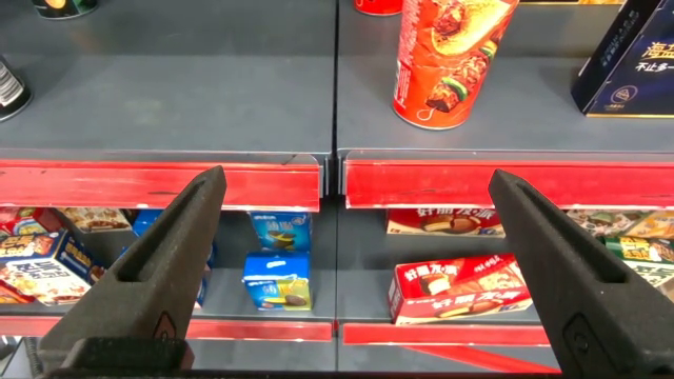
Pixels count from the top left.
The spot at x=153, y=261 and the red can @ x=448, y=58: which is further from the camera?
The red can @ x=448, y=58
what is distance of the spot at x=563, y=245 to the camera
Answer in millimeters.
Approx. 89 millimeters
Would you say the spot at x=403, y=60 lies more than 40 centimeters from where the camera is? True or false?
False
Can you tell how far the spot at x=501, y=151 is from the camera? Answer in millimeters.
Approx. 265 millimeters
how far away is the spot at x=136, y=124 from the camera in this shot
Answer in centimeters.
Approx. 29.6 centimeters
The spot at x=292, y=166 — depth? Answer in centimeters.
Approx. 26.6 centimeters
